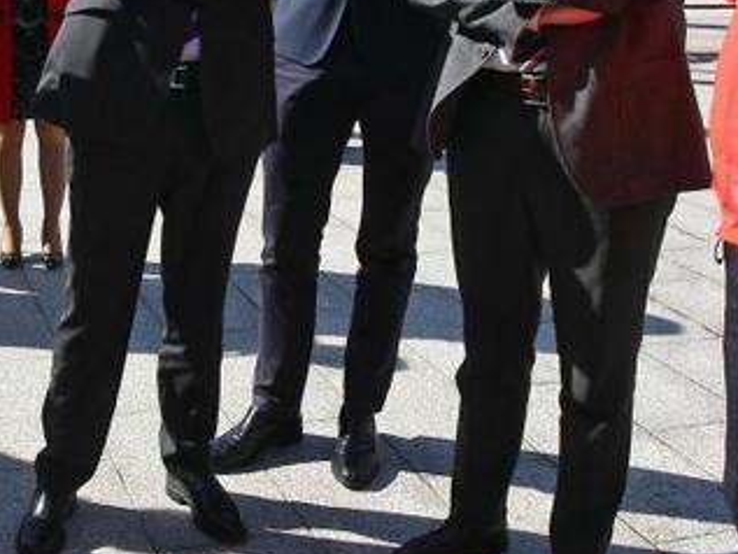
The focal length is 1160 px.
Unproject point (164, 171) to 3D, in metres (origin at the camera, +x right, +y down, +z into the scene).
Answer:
(-0.51, -0.26, 2.83)

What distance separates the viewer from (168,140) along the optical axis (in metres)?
2.80

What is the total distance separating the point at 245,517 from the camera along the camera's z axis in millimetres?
3212

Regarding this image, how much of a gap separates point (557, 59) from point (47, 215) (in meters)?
3.27

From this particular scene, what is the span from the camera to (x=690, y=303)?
530cm

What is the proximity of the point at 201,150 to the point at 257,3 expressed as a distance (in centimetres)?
40

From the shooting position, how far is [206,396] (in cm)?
310

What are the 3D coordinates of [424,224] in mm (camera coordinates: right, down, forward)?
(283, -285, 6282)

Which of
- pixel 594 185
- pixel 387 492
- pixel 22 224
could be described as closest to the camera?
pixel 594 185

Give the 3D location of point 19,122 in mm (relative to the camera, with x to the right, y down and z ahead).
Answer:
(-1575, -696, 5047)

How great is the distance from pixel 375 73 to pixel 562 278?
833mm

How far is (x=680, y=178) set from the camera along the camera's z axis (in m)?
2.56

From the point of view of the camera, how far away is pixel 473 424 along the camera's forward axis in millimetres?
2960

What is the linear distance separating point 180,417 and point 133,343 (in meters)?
1.27

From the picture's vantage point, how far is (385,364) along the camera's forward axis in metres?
3.46

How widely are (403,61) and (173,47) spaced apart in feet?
2.32

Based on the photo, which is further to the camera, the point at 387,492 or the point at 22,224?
the point at 22,224

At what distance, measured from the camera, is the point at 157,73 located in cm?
270

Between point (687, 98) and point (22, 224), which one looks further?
point (22, 224)

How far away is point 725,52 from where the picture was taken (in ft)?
7.19

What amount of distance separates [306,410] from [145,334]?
2.86 feet

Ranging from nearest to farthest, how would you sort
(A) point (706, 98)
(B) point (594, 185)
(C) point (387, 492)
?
(B) point (594, 185)
(C) point (387, 492)
(A) point (706, 98)

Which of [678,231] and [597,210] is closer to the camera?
[597,210]
